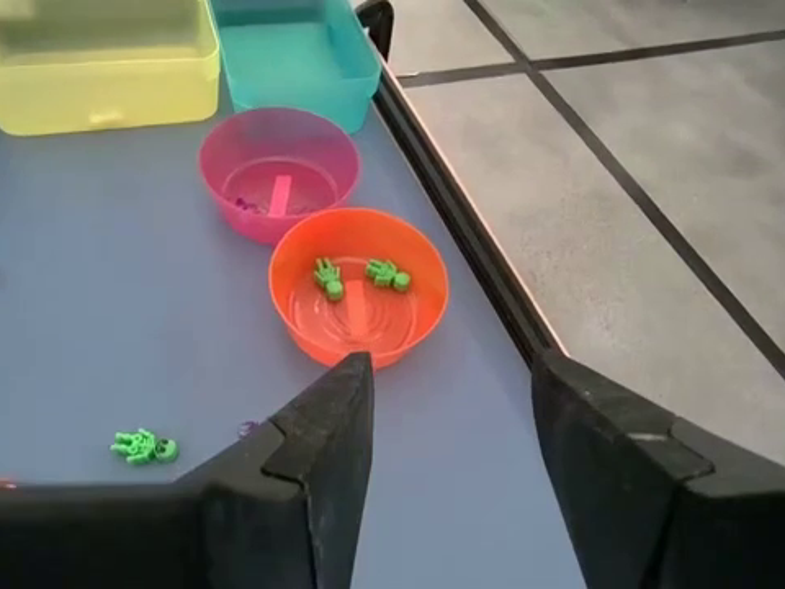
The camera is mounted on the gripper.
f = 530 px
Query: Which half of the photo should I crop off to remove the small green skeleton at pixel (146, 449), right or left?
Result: Left
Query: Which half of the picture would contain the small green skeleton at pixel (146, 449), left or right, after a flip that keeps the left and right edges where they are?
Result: Left
